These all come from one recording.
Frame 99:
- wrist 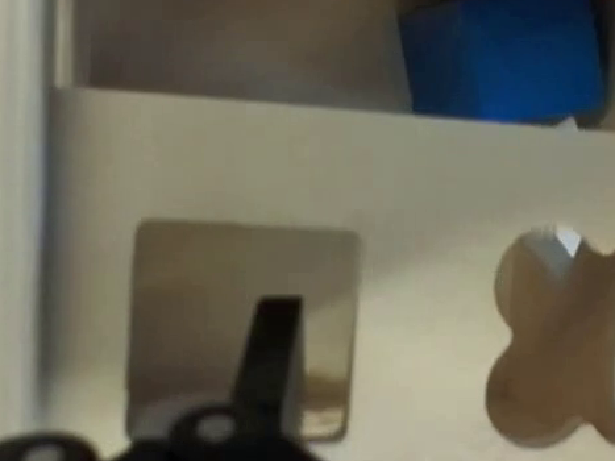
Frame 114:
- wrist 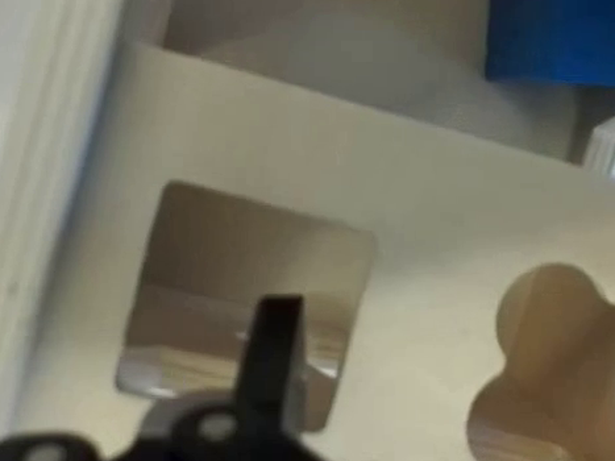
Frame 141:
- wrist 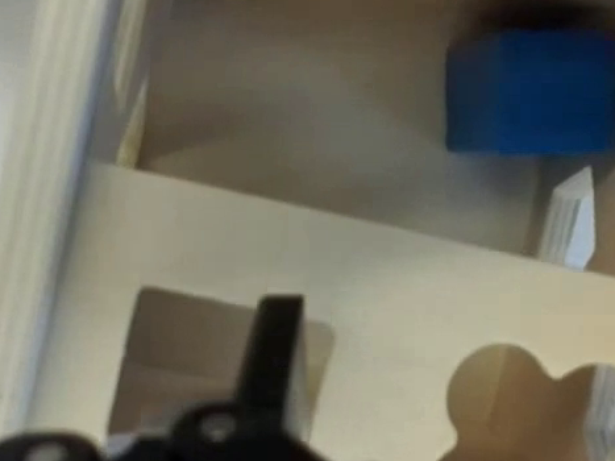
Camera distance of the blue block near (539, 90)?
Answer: ~9.4 in
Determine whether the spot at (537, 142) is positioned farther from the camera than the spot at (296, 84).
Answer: No
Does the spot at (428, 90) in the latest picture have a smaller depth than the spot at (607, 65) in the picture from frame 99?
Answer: No
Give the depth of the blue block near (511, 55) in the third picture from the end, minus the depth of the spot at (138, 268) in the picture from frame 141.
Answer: 2.0 in
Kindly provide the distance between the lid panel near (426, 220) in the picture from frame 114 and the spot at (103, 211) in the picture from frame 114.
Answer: ~2.0 in
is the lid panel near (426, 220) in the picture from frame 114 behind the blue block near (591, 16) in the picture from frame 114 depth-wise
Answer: No
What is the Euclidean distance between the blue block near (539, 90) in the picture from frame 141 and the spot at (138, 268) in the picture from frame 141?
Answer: ~4.8 in
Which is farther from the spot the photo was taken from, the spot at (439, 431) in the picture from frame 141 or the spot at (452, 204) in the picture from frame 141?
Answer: The spot at (452, 204) in the picture from frame 141
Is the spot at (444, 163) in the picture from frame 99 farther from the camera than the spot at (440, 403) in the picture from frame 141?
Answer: No
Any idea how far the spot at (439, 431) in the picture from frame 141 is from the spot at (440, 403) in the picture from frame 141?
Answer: ~0.2 in
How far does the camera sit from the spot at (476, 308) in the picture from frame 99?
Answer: ~6.1 in
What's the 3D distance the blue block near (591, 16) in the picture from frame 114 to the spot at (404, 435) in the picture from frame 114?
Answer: ~4.4 in
